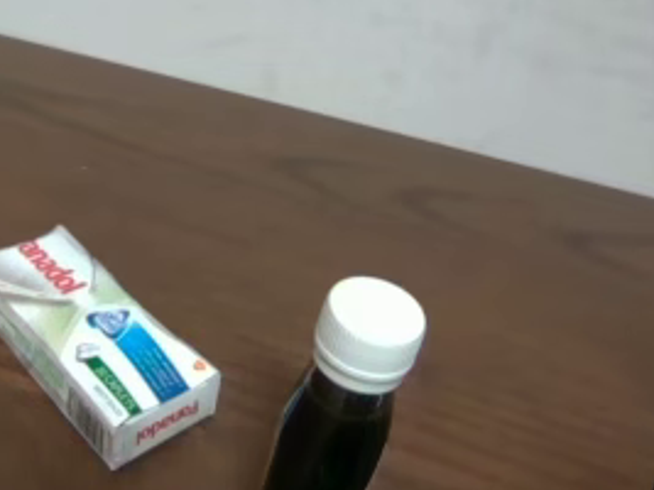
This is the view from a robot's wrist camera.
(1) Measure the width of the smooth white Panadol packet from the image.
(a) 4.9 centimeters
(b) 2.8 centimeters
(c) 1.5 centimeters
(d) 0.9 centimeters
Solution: a
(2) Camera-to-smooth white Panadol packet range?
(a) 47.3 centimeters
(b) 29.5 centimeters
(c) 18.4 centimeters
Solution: b
